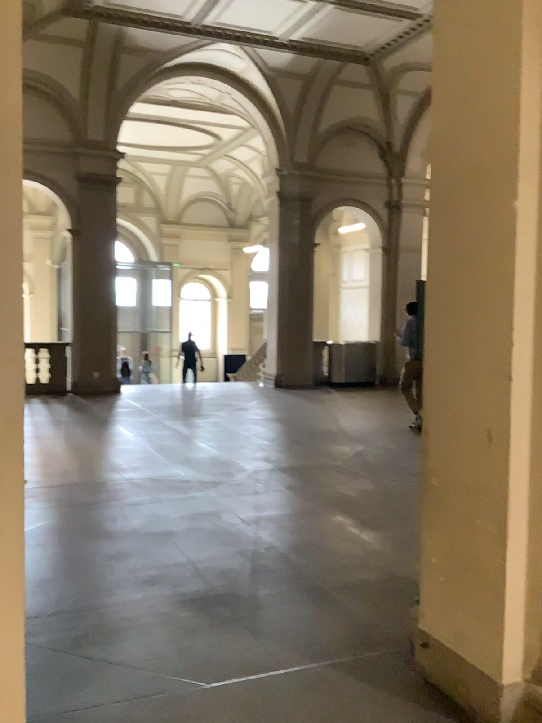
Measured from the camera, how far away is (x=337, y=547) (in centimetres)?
498

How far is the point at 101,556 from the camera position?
15.5ft

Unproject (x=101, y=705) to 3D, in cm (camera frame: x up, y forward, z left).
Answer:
(-141, 298, 69)

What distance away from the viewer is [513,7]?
2638 mm

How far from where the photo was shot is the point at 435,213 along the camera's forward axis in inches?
122

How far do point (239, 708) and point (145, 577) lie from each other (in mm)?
1537

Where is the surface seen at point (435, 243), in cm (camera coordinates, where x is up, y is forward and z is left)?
(51, 310, -71)

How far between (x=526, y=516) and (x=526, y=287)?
0.88 metres

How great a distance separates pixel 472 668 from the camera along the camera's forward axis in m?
2.93

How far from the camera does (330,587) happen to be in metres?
4.27

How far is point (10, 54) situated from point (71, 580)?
322 cm

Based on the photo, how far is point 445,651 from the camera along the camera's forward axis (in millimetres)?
3081

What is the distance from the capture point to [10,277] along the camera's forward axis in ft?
6.49

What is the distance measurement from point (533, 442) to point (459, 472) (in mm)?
347

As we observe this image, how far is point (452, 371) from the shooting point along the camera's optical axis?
3004 mm

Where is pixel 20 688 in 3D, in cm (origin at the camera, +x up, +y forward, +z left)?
(-97, 215, 74)

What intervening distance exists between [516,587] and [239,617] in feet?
5.28

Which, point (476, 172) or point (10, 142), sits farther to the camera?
point (476, 172)

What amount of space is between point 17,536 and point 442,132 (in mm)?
2277
